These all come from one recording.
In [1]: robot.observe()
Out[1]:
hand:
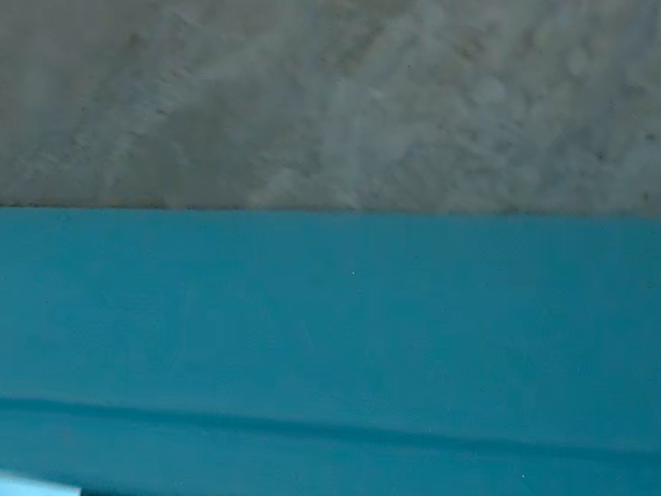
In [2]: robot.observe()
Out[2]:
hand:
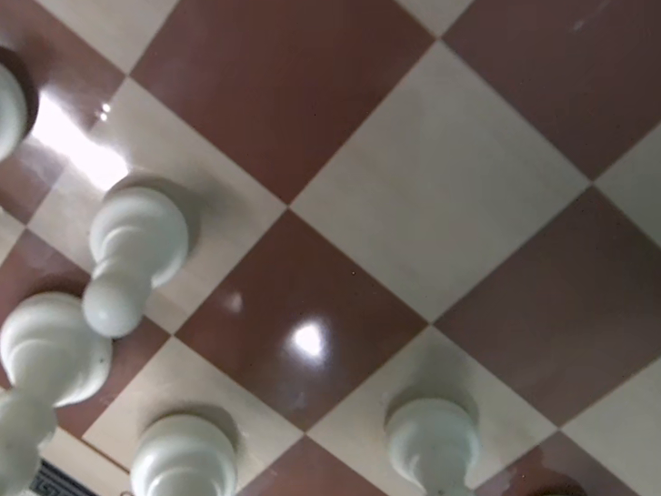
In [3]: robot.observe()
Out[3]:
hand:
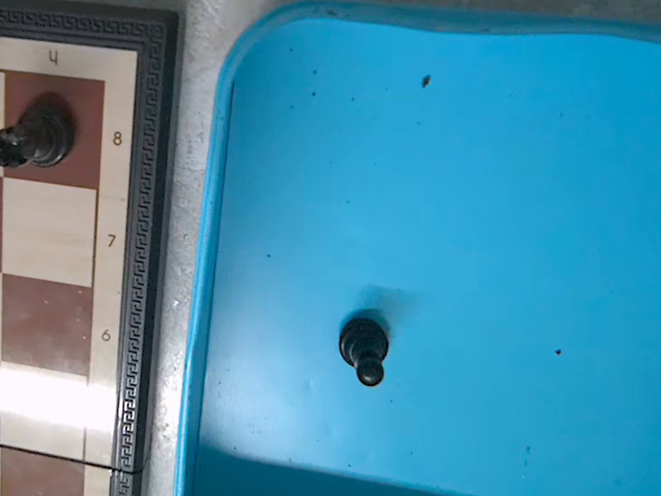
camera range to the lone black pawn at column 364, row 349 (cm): 20.1
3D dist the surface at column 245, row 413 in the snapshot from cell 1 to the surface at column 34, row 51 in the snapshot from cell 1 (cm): 7.2
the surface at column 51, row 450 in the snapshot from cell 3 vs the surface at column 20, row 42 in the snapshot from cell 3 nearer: surface at column 20, row 42 in the snapshot from cell 3
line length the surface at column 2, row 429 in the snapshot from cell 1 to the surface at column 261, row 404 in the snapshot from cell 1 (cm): 2.6
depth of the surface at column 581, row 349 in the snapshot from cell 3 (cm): 22.0
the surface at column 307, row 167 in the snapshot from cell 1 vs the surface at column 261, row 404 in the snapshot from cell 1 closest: surface at column 261, row 404 in the snapshot from cell 1
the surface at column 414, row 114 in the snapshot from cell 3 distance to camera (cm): 19.4
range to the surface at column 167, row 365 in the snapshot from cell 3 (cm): 21.4
